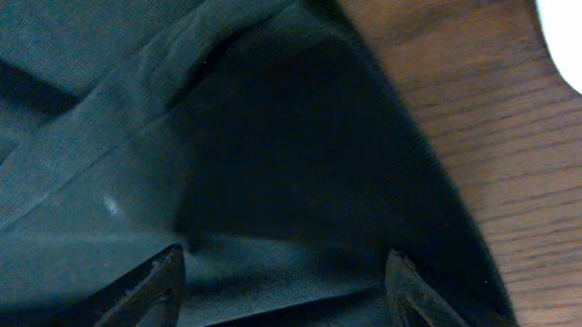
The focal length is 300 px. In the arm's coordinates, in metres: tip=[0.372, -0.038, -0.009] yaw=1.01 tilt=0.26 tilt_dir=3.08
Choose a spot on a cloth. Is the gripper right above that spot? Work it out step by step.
Cloth: pixel (237, 150)
Going straight down, the gripper lands at: (289, 261)
Error right in the picture ≈ -0.017 m
Error up in the picture ≈ 0.038 m
Picture right, in the arm's axes = (cos(yaw), sin(yaw)) = (cos(1.01), sin(1.01)) = (0.532, 0.847)
Picture up, in the arm's axes = (-sin(yaw), cos(yaw)) = (-0.847, 0.532)
Move = error right × picture right + error up × picture up = -0.017 × (0.532, 0.847) + 0.038 × (-0.847, 0.532) = (-0.041, 0.006) m
Target = tip + move = (0.372, -0.038) + (-0.041, 0.006) = (0.331, -0.032) m
Length of the move = √((-0.041)² + 0.006²) = 0.041 m
Lined up (within 0.02 m)? 0.041 ≥ 0.02, so no
